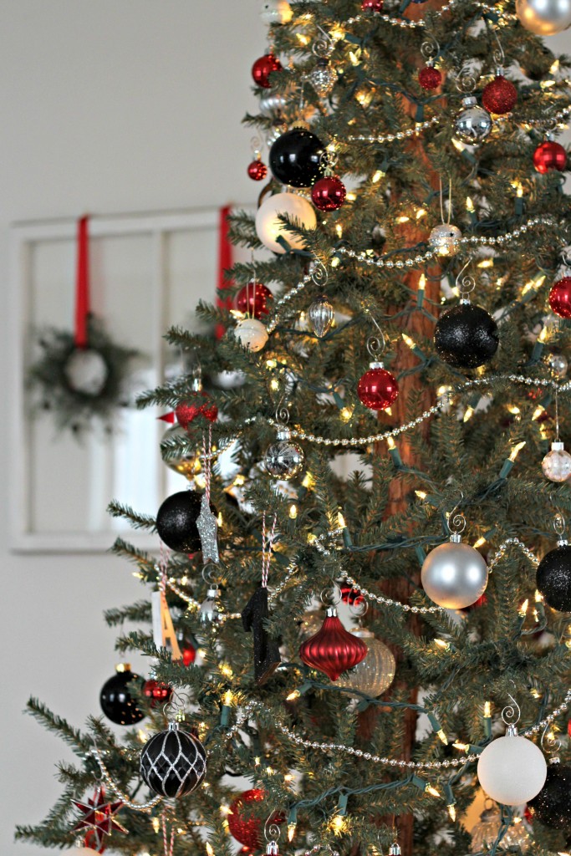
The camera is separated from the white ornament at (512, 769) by 5 feet.
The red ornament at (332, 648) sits 5 feet from the camera.
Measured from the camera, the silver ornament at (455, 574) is 5 feet away.
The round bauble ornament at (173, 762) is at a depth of 5 feet.
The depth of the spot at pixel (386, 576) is 6 feet.
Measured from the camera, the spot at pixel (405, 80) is 6 feet away.
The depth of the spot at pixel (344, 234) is 6 feet.
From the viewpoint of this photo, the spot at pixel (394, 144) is 6 feet away.
